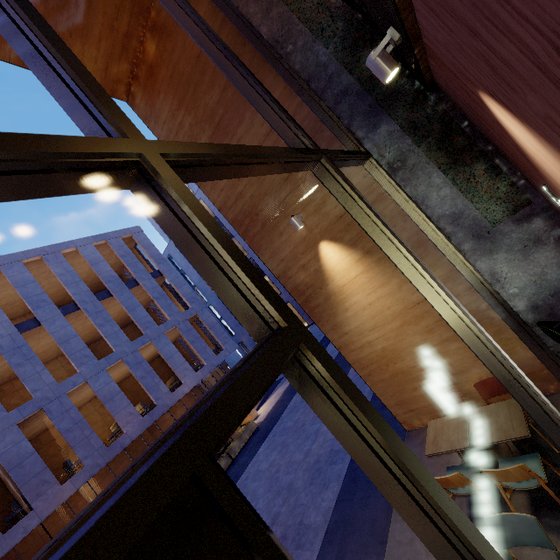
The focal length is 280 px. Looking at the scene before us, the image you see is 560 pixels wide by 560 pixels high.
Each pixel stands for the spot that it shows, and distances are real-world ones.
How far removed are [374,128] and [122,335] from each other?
58.8 feet

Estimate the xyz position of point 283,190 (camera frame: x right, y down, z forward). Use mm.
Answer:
(75, -1700, 5309)

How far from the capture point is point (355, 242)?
4.98 metres

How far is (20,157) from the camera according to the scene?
833mm

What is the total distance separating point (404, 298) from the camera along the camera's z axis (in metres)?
4.90

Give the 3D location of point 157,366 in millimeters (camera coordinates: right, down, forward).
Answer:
(-10953, 7734, 25125)

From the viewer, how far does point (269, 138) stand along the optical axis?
16.7 feet

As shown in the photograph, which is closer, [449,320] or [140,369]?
[449,320]

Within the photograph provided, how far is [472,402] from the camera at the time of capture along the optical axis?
195 inches

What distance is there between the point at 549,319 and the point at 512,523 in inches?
108

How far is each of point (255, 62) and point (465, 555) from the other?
607 cm

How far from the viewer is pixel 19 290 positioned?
50.2 ft

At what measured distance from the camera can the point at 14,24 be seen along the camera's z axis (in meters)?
1.23

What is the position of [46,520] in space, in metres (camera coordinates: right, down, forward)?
(-13.25, 13.64, 15.91)

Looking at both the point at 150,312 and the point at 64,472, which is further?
the point at 150,312

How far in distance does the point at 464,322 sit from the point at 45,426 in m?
23.0

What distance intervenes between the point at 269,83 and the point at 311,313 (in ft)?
14.2

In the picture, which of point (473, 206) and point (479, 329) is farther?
point (473, 206)

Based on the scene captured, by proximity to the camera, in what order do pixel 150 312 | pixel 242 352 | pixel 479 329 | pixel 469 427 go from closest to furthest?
pixel 479 329 < pixel 469 427 < pixel 150 312 < pixel 242 352

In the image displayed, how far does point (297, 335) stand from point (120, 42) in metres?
7.39

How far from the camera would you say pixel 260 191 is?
5.57 m

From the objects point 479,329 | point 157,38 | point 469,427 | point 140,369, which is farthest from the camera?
point 140,369

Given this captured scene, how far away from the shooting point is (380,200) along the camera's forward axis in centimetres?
454
